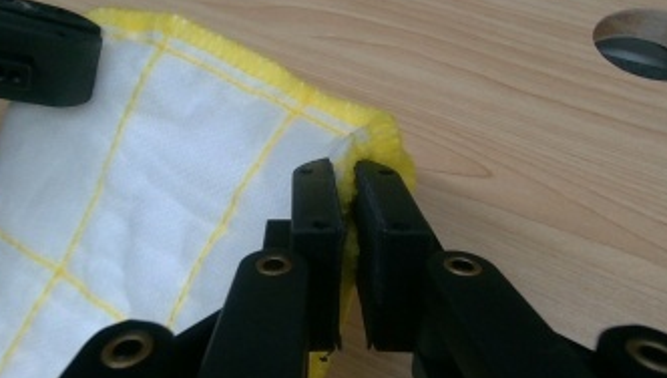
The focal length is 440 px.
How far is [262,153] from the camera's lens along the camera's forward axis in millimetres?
106

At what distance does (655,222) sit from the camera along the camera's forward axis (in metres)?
0.163

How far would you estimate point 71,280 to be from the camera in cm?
13.4

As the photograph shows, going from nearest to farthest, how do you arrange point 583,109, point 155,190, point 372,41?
point 155,190
point 583,109
point 372,41

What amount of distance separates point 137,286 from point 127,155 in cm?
3.8

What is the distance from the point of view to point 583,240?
161 millimetres

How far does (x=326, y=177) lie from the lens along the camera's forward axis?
88 mm

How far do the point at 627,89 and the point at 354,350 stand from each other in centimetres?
16.2

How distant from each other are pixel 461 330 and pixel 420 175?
12.1 centimetres

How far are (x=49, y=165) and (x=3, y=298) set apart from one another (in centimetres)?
5.0

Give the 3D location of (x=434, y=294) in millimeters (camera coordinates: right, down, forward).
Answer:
(16, 16, 70)

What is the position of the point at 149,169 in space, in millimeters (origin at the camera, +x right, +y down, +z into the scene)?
(-52, -5, 119)

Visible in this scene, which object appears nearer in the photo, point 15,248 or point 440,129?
point 15,248

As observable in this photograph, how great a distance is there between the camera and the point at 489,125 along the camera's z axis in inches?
7.49

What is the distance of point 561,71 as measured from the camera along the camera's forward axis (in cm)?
20.4

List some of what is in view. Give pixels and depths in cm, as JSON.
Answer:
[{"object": "cloth", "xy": [143, 159], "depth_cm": 12.1}]

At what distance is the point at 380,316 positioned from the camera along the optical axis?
0.077 m

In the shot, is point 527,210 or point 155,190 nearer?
point 155,190
